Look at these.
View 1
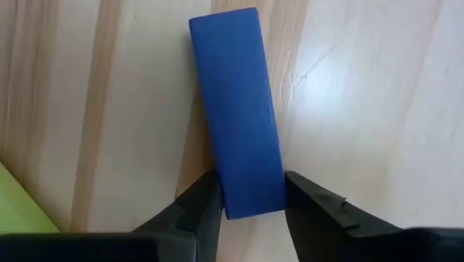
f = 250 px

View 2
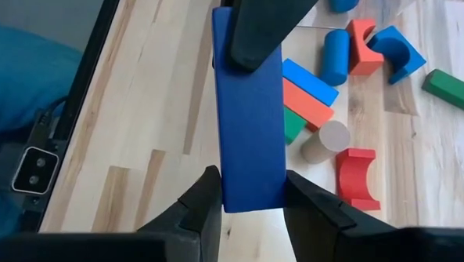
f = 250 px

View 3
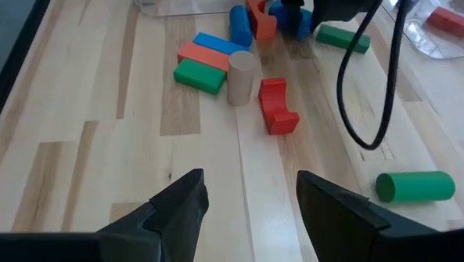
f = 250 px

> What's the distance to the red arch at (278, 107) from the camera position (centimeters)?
It's 31 cm away.
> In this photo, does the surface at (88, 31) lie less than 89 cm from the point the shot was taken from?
yes
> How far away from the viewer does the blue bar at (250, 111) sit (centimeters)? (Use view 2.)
9 cm, roughly.
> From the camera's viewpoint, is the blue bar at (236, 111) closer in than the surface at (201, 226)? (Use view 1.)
no
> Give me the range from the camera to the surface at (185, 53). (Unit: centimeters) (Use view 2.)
Looks like 33 cm.
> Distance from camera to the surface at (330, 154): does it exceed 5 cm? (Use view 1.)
yes
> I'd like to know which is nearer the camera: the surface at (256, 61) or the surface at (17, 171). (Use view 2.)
That's the surface at (256, 61).
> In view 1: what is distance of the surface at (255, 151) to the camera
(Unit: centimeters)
Looks like 9 cm.
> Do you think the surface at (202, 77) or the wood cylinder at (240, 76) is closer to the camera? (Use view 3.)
The closer one is the wood cylinder at (240, 76).
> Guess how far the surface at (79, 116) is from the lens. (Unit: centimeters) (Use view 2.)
That's 30 cm.
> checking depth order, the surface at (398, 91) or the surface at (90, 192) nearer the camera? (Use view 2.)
The nearer one is the surface at (90, 192).
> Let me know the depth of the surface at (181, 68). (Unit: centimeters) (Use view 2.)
Approximately 32 cm.
